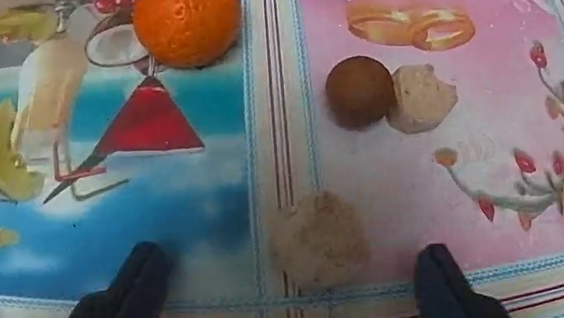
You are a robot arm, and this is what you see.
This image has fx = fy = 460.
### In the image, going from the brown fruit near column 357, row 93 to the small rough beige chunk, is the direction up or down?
Down.

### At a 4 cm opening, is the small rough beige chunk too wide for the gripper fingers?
No.

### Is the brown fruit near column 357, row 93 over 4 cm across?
No.

